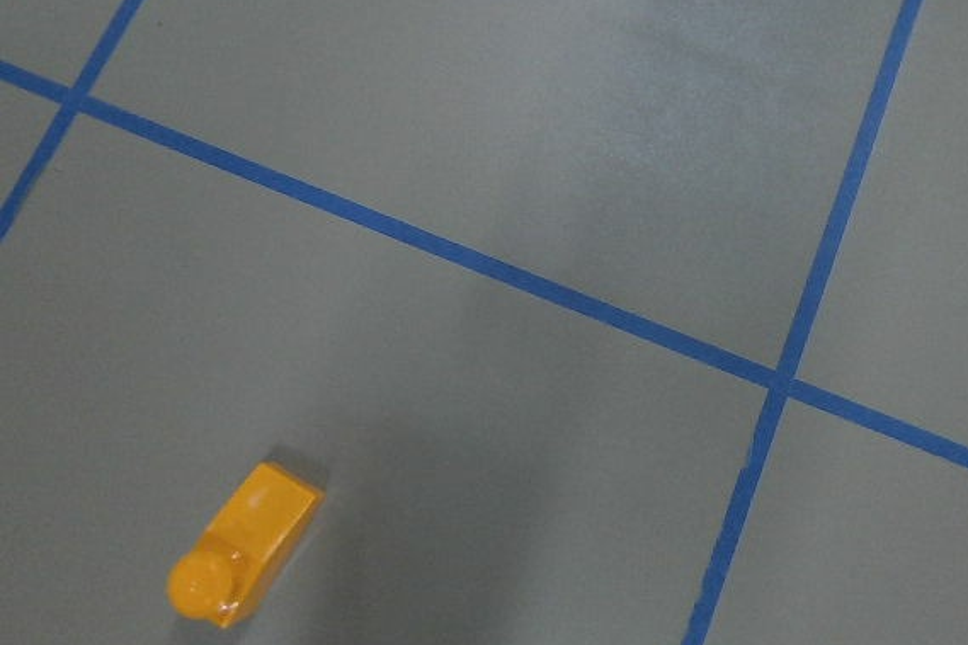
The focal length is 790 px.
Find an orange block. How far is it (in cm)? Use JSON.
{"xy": [222, 581], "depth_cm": 32.2}
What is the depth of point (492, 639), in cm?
36.8
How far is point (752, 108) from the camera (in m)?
0.427
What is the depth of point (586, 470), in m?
0.385
